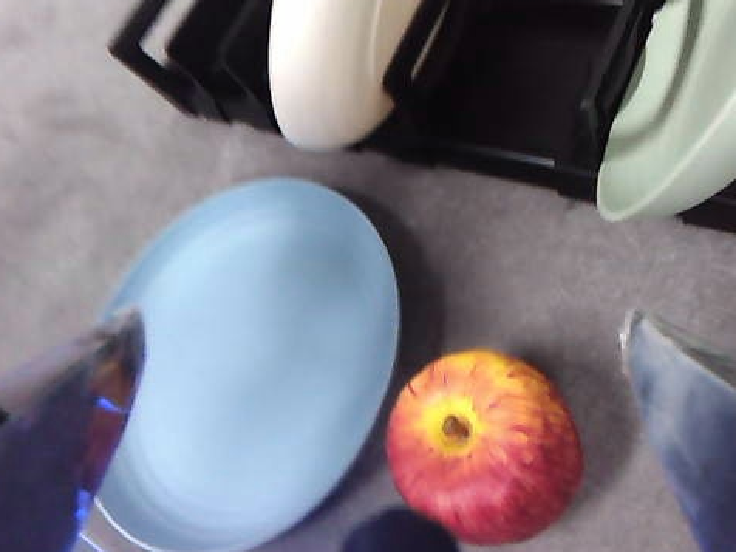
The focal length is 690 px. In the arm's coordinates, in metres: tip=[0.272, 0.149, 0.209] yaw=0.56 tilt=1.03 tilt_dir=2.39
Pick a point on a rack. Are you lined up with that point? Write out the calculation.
Rack: pixel (501, 98)
Spot straight below the gripper: (551, 493)
Offset right in the picture ~ -0.006 m
Offset up in the picture ~ 0.216 m
Picture right, in the arm's axes = (cos(yaw), sin(yaw)) = (cos(0.56), sin(0.56)) = (0.847, 0.531)
Picture up, in the arm's axes = (-sin(yaw), cos(yaw)) = (-0.531, 0.847)
Move = offset right * picture right + offset up * picture up = -0.006 * (0.847, 0.531) + 0.216 * (-0.531, 0.847) = (-0.120, 0.180) m
Goal = tip + move = (0.272, 0.149) + (-0.120, 0.180) = (0.152, 0.329) m
Distance to move = sqrt((-0.120)**2 + 0.180**2) = 0.216 m
Lined up (within 0.02 m)? 0.216 >= 0.02, so no
